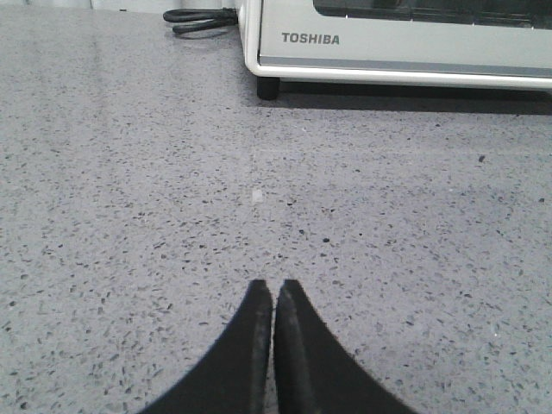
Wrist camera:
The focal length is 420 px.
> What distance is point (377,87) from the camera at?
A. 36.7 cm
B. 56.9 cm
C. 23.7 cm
A
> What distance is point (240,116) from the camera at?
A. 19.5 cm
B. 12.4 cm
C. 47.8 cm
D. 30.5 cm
D
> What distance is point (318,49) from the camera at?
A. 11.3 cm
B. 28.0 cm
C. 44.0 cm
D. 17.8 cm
B
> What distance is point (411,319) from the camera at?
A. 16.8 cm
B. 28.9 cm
A
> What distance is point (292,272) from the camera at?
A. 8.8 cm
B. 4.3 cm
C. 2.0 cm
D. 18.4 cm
D
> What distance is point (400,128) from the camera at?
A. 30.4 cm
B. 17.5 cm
A
